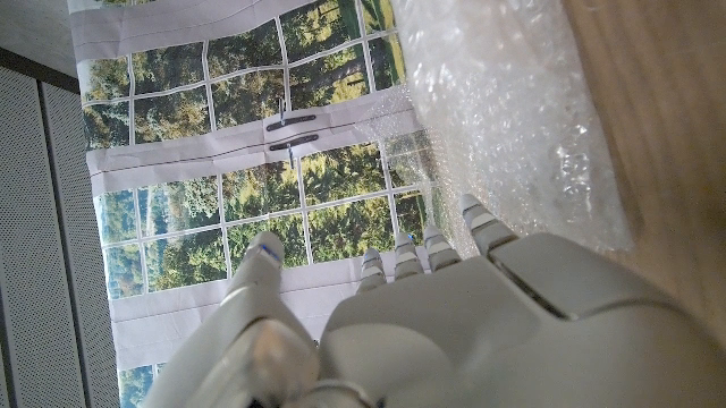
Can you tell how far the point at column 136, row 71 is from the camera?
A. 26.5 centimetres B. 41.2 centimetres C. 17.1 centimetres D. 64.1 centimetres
D. 64.1 centimetres
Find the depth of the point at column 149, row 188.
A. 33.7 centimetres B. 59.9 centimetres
B. 59.9 centimetres
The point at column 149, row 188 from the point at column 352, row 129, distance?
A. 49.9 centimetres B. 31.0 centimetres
A. 49.9 centimetres
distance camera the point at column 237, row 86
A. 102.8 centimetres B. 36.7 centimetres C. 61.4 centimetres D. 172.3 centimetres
C. 61.4 centimetres
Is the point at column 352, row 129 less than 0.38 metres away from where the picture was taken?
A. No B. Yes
A. No
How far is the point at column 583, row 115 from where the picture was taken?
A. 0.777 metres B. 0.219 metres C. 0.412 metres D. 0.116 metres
D. 0.116 metres
